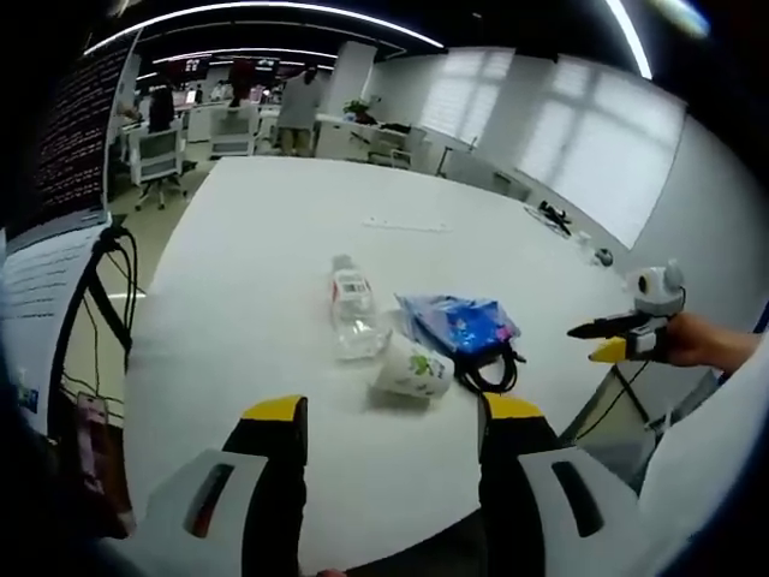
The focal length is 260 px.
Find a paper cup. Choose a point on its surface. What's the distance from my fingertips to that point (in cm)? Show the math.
Where the fingertips would meet: pixel (387, 386), depth ≈ 12.4 cm
Paper cup: pixel (409, 370), depth ≈ 26.2 cm
Ahead = object depth - fingertip depth = 26.2 - 12.4 = 13.8 cm
Right of the fingertips ≈ 2.0 cm
Down from the fingertips ≈ 3.8 cm
Total distance = √(ahead² + right² + down²) = √(13.8² + 2.0² + 3.8²) = 14.5 cm
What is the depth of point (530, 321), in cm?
49.8
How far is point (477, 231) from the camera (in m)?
0.80
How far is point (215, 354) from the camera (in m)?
0.26
